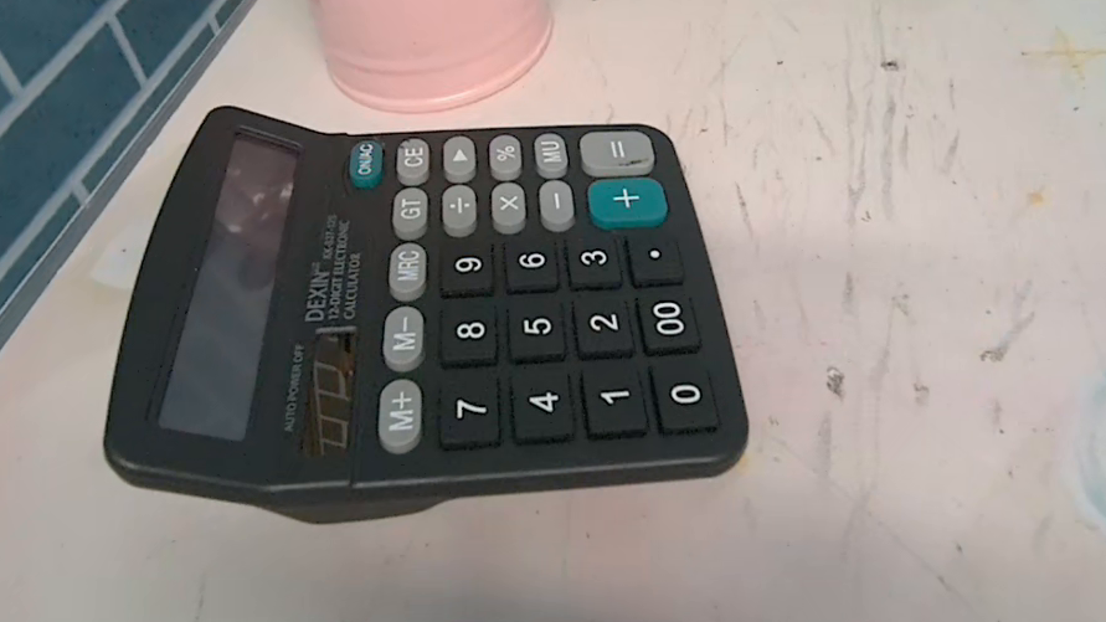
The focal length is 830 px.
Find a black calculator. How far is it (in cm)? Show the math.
Position in the image: (425, 314)
Opposite edges: (130, 307), (727, 334)
Apparent size = sqrt((727 - 130)^2 + (334 - 307)^2) = 598 px
Real size ≈ 14.9 cm
Distance from the camera = focal length * real size / apparent size = 830 * 14.9 / 598 = 20.7 cm
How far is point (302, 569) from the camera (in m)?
0.193
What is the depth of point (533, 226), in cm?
24.0
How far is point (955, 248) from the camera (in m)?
0.240
